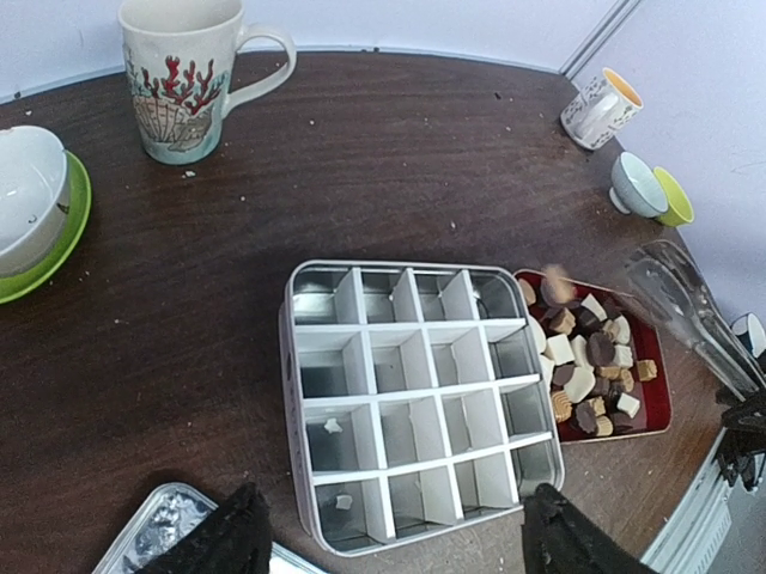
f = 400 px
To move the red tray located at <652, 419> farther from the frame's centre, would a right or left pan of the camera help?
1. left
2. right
1. left

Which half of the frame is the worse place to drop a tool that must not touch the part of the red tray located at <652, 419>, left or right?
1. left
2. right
2. right

